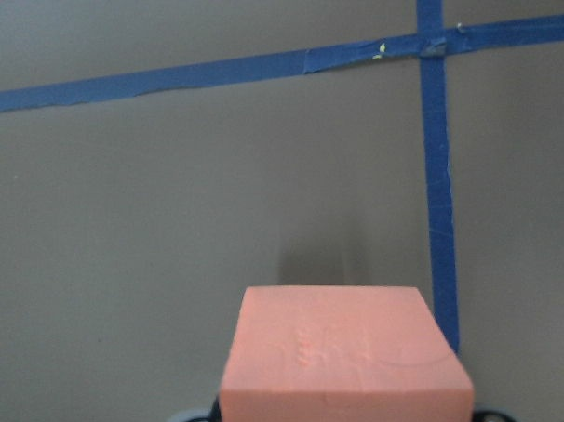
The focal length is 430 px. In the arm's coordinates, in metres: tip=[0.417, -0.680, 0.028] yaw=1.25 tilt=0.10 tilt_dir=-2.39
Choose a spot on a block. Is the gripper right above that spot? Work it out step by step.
Block: pixel (333, 366)
Spot straight below the gripper: (333, 351)
Offset right in the image ≈ 0.002 m
Offset up in the image ≈ 0.022 m (measured in the arm's xy plane; from this camera angle, the point appears below the landing spot)
Image right, in the arm's axes = (cos(yaw), sin(yaw)) = (cos(1.25), sin(1.25)) = (0.315, 0.949)
Image up, in the arm's axes = (-sin(yaw), cos(yaw)) = (-0.949, 0.315)
Move = offset right × image right + offset up × image up = 0.002 × (0.315, 0.949) + 0.022 × (-0.949, 0.315) = (-0.020, 0.009) m
Target = tip + move = (0.417, -0.680) + (-0.020, 0.009) = (0.397, -0.671) m
Length of the move = √((-0.020)² + 0.009²) = 0.022 m
Lined up (within 0.02 m)? 0.022 ≥ 0.02, so no
